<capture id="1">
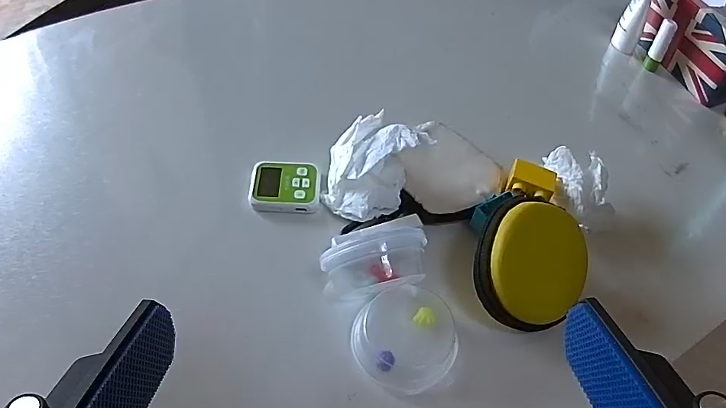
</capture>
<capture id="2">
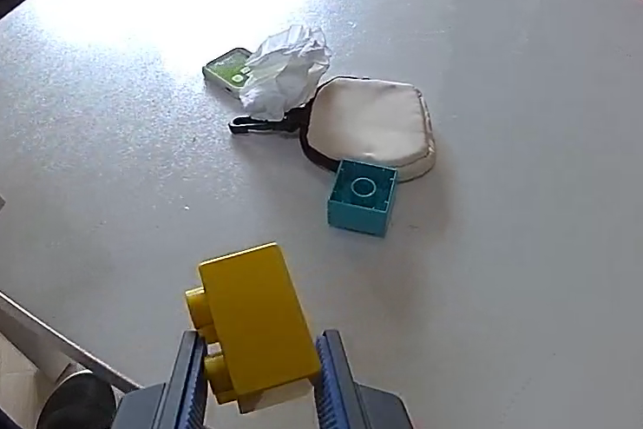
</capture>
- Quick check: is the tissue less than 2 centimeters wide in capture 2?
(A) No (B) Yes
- A
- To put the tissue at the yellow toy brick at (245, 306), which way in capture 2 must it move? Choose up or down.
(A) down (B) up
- A
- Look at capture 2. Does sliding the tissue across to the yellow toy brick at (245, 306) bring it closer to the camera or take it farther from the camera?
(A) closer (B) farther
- A
